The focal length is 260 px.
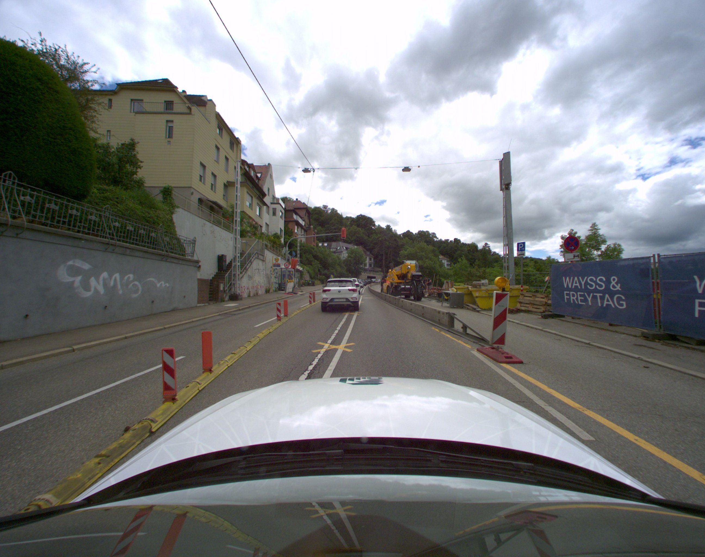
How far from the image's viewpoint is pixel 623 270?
701cm

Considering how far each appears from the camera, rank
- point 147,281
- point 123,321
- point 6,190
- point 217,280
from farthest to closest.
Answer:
point 217,280, point 147,281, point 123,321, point 6,190

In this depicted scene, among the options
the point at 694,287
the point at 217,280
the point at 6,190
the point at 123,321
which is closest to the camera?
the point at 694,287

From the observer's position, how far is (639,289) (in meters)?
6.67

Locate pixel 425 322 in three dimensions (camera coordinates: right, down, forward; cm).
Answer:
(230, 152, 887)

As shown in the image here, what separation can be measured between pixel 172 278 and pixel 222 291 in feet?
14.3

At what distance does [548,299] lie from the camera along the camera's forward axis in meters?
10.8

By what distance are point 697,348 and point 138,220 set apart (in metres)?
17.4

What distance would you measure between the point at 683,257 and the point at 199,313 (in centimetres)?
1520

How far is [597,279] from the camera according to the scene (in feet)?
25.6

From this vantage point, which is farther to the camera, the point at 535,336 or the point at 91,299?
the point at 91,299

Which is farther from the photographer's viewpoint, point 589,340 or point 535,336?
point 535,336

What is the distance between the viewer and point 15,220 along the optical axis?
6.39m

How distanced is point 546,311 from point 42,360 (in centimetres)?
1527

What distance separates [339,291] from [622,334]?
885 centimetres

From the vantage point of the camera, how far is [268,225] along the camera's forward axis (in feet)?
161

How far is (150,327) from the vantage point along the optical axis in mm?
8460

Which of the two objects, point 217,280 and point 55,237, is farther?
point 217,280

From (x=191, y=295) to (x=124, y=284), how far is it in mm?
3948

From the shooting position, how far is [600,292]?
25.2 ft

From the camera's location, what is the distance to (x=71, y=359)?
539 cm

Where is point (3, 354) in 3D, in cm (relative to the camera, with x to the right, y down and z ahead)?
(-723, 156, 539)

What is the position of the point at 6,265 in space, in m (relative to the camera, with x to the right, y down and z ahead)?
(-8.42, -0.27, 6.32)
